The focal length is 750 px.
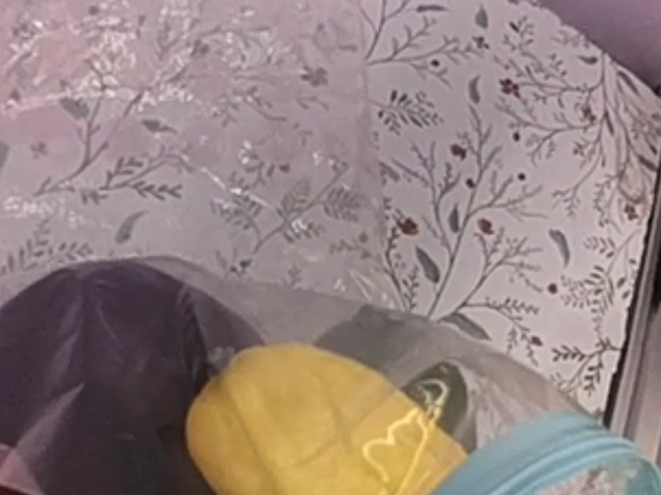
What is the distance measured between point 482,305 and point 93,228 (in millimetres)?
217

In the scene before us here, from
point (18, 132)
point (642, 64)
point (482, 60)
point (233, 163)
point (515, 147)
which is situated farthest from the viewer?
point (642, 64)

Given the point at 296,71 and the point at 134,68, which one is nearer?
the point at 134,68

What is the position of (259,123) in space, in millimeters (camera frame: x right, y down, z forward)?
(-41, -71, 424)

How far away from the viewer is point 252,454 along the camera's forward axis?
6.00 inches

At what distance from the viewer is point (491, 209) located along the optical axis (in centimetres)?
46.1

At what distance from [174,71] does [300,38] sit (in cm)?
9.6

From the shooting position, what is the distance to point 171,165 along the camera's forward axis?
38.6 cm

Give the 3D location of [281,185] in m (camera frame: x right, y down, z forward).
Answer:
(-0.027, -0.034, 0.407)

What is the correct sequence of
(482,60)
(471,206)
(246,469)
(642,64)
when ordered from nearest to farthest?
1. (246,469)
2. (471,206)
3. (482,60)
4. (642,64)

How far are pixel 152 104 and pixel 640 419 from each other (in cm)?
34.2

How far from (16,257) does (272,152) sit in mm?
155

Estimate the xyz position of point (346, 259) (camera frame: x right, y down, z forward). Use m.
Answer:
(0.009, 0.006, 0.397)

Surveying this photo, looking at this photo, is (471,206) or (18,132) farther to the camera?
(471,206)

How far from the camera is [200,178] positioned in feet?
1.277

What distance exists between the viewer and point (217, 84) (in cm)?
42.8

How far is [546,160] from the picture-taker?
0.511m

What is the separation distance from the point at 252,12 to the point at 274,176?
13.3 cm

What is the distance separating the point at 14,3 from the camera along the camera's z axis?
1.321 feet

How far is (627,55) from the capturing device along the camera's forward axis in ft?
2.324

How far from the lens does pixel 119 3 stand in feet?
1.422

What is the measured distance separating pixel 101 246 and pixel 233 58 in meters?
0.158

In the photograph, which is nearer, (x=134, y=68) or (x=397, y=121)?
(x=134, y=68)
